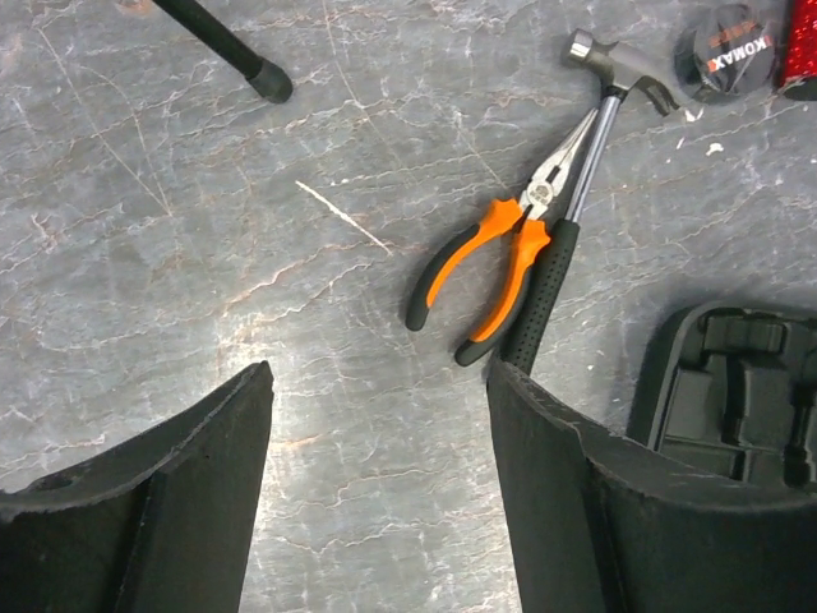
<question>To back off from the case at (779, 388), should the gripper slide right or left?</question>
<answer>Left</answer>
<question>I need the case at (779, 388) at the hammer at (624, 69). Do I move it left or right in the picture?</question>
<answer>Left</answer>
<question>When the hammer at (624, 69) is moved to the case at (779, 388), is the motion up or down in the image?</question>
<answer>Down</answer>
